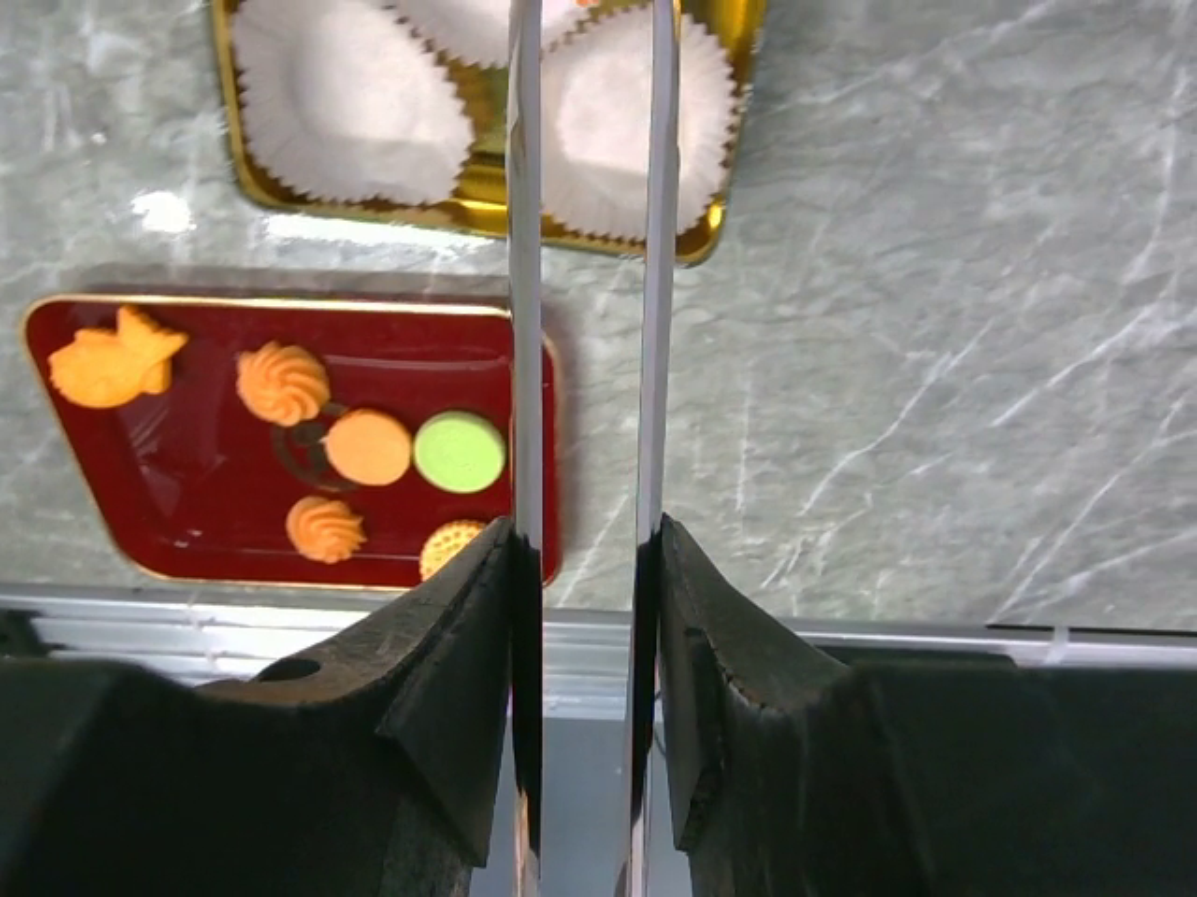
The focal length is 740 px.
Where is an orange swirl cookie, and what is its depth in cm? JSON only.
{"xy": [281, 378], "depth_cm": 33.5}
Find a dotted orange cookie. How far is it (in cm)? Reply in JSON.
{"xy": [446, 537], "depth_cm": 38.5}
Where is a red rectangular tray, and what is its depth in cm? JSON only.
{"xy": [197, 484], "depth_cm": 38.6}
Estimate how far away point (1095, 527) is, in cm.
39.5
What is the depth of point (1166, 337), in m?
0.331
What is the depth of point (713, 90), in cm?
25.9
